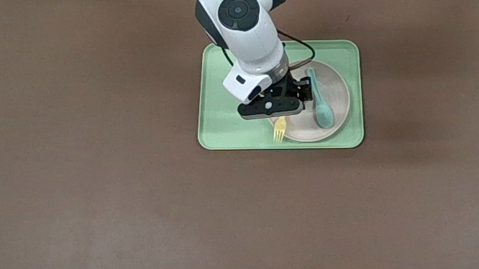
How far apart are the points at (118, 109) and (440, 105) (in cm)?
76.3
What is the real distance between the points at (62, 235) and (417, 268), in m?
0.763
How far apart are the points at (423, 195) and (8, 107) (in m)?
0.993
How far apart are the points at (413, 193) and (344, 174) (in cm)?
15.4
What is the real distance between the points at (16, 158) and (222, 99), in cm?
48.8
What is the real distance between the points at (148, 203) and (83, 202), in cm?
14.5
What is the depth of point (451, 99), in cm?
111.8
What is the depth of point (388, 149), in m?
1.083
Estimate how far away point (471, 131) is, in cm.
109.2
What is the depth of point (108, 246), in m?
1.021
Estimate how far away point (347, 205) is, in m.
1.040
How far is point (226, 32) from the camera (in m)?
0.765
